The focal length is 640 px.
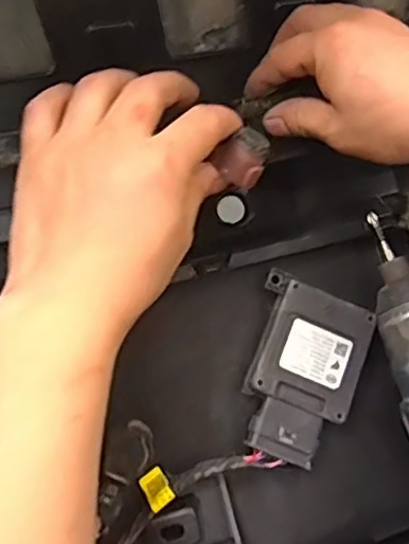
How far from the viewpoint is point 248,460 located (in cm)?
35.4

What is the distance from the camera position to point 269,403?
14.35 inches

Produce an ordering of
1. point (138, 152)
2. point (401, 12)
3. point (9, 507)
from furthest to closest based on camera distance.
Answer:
point (401, 12) > point (138, 152) > point (9, 507)

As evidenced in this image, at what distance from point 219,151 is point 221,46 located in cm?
9.5

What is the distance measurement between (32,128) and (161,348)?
137 millimetres

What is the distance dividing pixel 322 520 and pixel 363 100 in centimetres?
22.6

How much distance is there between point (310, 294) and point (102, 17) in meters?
0.204

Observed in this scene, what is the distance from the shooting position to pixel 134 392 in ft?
1.168

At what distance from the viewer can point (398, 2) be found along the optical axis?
1.354ft

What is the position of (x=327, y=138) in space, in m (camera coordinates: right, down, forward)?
(0.068, -0.074, 0.343)

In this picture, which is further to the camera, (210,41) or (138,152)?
(210,41)

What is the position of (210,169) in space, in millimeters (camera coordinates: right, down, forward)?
(4, -57, 348)

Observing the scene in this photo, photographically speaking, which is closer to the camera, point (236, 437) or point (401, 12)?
point (236, 437)

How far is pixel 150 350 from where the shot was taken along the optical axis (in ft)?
1.200

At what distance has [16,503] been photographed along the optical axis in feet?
0.769

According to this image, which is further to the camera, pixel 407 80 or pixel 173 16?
pixel 173 16

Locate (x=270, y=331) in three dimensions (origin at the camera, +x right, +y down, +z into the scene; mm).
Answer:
(39, 33, 373)

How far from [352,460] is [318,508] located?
3.1cm

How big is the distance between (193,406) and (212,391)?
1.4cm

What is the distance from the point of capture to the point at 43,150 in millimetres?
314

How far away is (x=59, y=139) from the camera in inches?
12.24

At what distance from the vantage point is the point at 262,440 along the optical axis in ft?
1.180

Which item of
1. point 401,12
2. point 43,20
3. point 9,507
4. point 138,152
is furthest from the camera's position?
point 401,12
